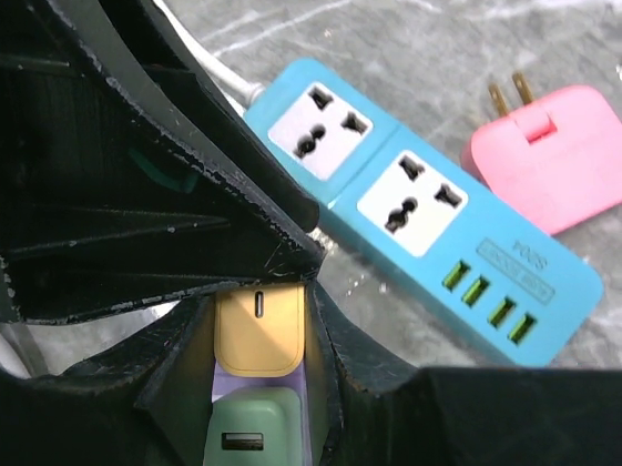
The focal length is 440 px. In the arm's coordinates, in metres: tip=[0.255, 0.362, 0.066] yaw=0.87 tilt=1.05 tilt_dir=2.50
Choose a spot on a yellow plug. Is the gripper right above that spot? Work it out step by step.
Yellow plug: at (258, 321)
Spot straight below the gripper: (259, 290)
Offset right in the image ≈ 0.003 m
Offset up in the image ≈ -0.009 m
Image right, in the arm's axes = (cos(yaw), sin(yaw)) = (cos(0.87), sin(0.87)) = (0.645, 0.764)
Image up, in the arm's axes = (-sin(yaw), cos(yaw)) = (-0.764, 0.645)
Move = offset right × image right + offset up × image up = 0.003 × (0.645, 0.764) + (-0.009) × (-0.764, 0.645) = (0.009, -0.004) m
Goal = tip + move = (0.255, 0.362) + (0.009, -0.004) = (0.264, 0.358) m
Distance to move = √(0.009² + (-0.004)²) = 0.010 m
Lined up (within 0.02 m)? 0.010 < 0.02, so yes
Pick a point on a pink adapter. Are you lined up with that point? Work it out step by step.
Pink adapter: at (549, 158)
Spot straight below the gripper: (259, 290)
Offset right in the image ≈ 0.121 m
Offset up in the image ≈ 0.059 m
Image right, in the arm's axes = (cos(yaw), sin(yaw)) = (cos(0.87), sin(0.87)) = (0.645, 0.764)
Image up, in the arm's axes = (-sin(yaw), cos(yaw)) = (-0.764, 0.645)
Move = offset right × image right + offset up × image up = 0.121 × (0.645, 0.764) + 0.059 × (-0.764, 0.645) = (0.033, 0.130) m
Goal = tip + move = (0.255, 0.362) + (0.033, 0.130) = (0.288, 0.492) m
Distance to move = √(0.033² + 0.130²) = 0.134 m
Lined up (within 0.02 m)? 0.134 ≥ 0.02, so no
